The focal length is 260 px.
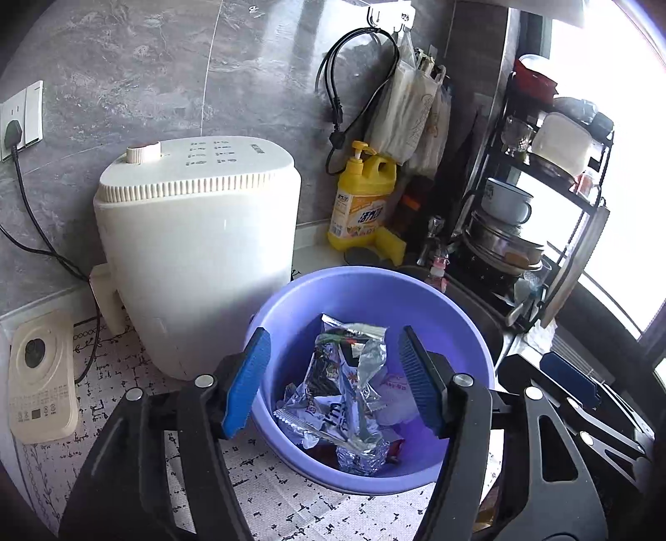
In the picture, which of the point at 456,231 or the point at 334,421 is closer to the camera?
the point at 334,421

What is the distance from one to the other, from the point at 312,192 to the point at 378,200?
0.14 meters

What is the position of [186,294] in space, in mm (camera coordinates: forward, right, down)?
(188, -122, 23)

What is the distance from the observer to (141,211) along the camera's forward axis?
0.14 metres

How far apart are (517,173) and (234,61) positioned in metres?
0.78

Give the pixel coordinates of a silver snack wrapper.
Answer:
(352, 362)

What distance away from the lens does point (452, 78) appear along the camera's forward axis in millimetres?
502

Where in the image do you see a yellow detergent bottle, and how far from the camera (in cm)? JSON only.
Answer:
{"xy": [363, 204], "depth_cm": 51.7}

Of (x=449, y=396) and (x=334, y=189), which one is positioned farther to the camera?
(x=334, y=189)

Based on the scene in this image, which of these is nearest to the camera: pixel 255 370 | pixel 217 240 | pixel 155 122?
pixel 255 370

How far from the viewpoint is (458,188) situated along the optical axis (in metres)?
0.58

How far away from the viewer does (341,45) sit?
0.34 meters

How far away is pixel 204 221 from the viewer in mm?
163

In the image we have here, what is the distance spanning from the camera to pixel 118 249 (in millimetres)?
148

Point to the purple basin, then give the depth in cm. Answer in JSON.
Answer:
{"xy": [290, 308], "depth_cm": 21.3}

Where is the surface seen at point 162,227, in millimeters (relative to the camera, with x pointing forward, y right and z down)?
(149, -118, -27)

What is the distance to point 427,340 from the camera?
243 millimetres

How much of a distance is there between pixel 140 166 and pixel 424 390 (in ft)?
0.81

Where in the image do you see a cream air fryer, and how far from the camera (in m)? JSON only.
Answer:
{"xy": [196, 249], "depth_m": 0.171}

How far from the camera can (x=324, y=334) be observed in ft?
0.77

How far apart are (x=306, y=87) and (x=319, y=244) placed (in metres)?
0.34
